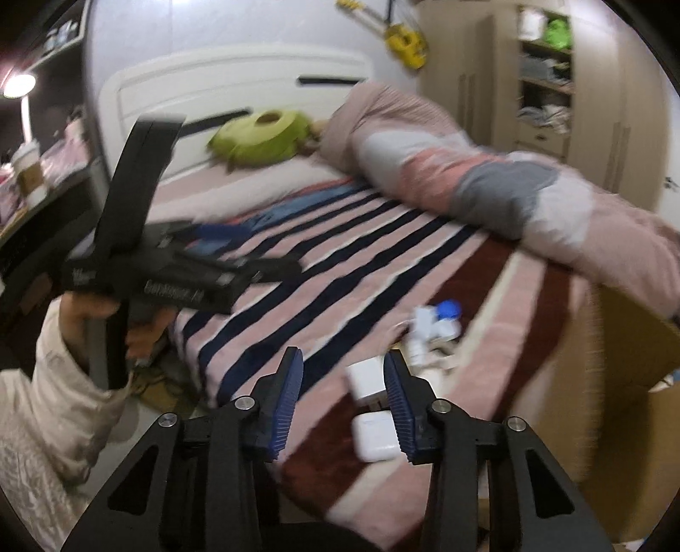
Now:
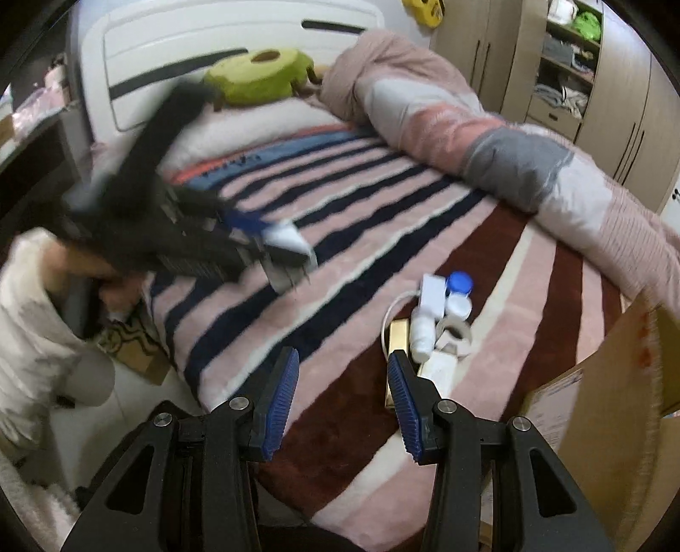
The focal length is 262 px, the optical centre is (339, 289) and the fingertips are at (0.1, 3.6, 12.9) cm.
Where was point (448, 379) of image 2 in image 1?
[439, 389]
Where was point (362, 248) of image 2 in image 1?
[364, 289]
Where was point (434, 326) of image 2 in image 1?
[426, 345]
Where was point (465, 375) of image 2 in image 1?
[453, 385]
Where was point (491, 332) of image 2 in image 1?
[477, 347]
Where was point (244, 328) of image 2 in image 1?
[268, 359]
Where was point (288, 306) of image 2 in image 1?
[303, 340]
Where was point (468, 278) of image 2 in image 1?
[456, 304]
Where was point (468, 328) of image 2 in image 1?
[456, 345]
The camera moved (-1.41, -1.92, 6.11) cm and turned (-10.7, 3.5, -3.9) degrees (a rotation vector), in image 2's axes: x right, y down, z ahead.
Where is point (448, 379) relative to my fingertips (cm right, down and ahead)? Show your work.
Same point in image 1: (439, 389)
Lens distortion: too large to triangulate
Depth by eye ≈ 21.4 cm
Right of the camera ≈ 10.0 cm
Down from the camera ≈ 8.2 cm
From the fingertips = (right, down, depth) - fingertips = (10.0, 8.2, 21.4) - (0.1, 3.6, 12.9) = (9.9, 4.6, 8.5) cm
Between the fingers? no
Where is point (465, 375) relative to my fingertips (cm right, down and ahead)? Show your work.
Same point in image 1: (453, 385)
Lens distortion: significant, but it mostly cancels in the depth
With the camera's turn undone = (453, 385) rotated by (10.7, -3.5, 3.9) degrees = (425, 337)
Disparity in x = 425 - 465 = -40 px
Pixels from centre = 425 - 339 = 86 px
Depth = (focal length · move right - pixels from centre · move ahead) / disparity = (262 · (-1.41) - 86 · 6.11) / (-40) = (-369.42 - 525.46) / (-40) = -894.88 / (-40) = 22.4 cm
Right of the camera ≈ 12.3 cm
Down from the camera ≈ 8.4 cm
From the fingertips = (right, down, depth) - fingertips = (12.3, 8.4, 22.4) - (0.1, 3.6, 12.9) = (12.2, 4.8, 9.5) cm
Between the fingers? no
